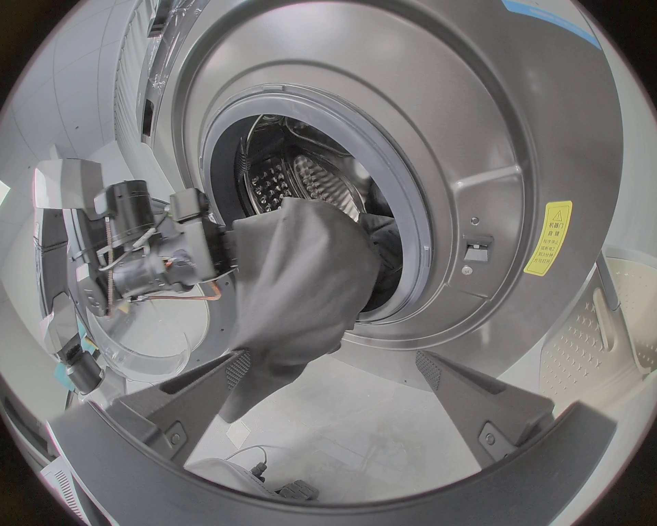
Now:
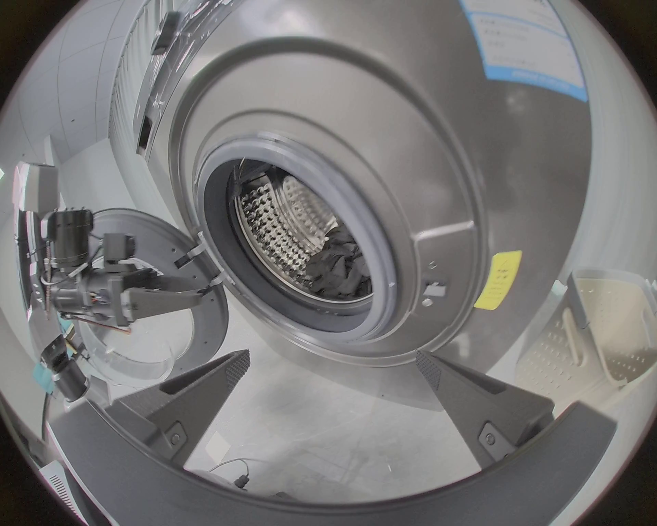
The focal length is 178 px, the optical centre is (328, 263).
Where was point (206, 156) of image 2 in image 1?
[210, 124]
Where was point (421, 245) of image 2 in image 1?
[461, 196]
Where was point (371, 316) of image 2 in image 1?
[400, 291]
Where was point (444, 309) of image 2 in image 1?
[485, 278]
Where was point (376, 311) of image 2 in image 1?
[406, 284]
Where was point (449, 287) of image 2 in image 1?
[492, 249]
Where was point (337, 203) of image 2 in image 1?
[361, 152]
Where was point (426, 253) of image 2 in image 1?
[467, 206]
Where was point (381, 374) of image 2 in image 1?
[406, 357]
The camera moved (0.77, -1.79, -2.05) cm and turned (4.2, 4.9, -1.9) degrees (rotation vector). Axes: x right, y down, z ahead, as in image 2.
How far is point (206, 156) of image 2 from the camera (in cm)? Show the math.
In image 1: (210, 124)
Lens distortion: too large to triangulate
Estimated depth: about 15.8 cm
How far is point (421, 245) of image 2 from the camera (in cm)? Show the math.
In image 1: (461, 196)
Lens distortion: too large to triangulate
Estimated depth: about 12.1 cm
